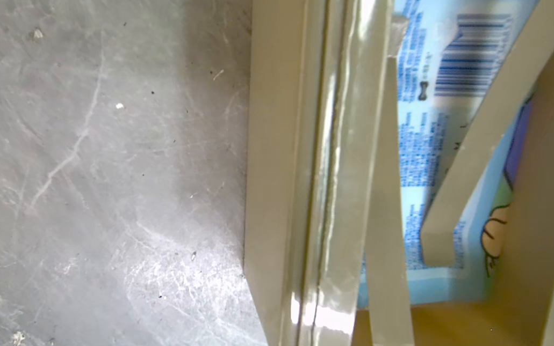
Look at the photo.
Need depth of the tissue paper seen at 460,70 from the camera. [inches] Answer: around 5.8 inches
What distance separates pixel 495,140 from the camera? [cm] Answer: around 15.8 centimetres
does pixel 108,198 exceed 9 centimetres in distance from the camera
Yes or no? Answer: yes
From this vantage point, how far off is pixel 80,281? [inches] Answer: around 7.4 inches
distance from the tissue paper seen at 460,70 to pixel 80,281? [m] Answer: around 0.203 metres
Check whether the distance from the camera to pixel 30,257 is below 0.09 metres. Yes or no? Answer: no
